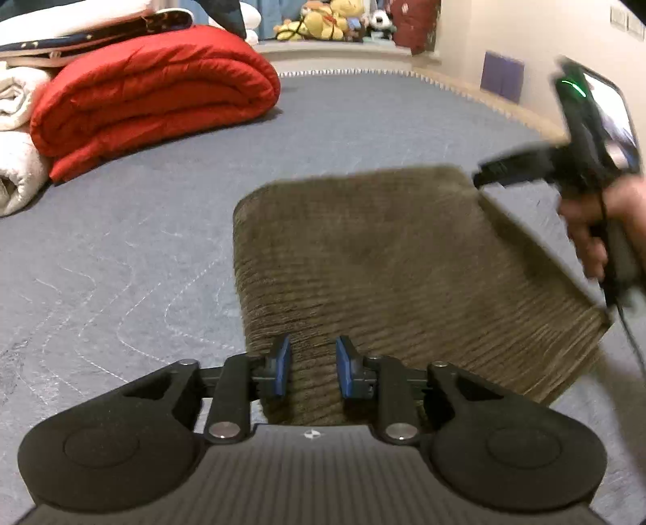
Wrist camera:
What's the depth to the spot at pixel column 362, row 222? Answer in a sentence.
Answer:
Looking through the camera, the spot at pixel column 362, row 222 is about 0.241 m away.
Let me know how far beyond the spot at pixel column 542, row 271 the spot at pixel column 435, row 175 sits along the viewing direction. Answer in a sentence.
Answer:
From the camera, the spot at pixel column 435, row 175 is more distant than the spot at pixel column 542, row 271 by 0.076 m.
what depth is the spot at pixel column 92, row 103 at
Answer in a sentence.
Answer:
Measured from the camera, the spot at pixel column 92, row 103 is 0.420 m away.
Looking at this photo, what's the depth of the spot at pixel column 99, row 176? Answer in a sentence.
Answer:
The spot at pixel column 99, row 176 is at a depth of 0.494 m.
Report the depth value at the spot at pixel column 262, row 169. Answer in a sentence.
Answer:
From the viewpoint of this photo, the spot at pixel column 262, row 169 is 0.461 m away.
